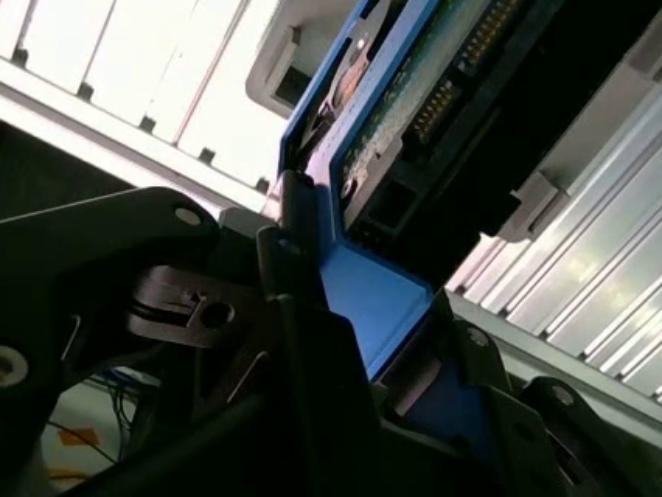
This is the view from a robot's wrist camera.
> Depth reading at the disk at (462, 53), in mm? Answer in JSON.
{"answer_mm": 122}
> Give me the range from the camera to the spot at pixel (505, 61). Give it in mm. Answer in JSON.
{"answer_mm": 119}
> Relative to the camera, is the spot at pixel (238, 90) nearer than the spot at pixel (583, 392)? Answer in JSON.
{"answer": true}
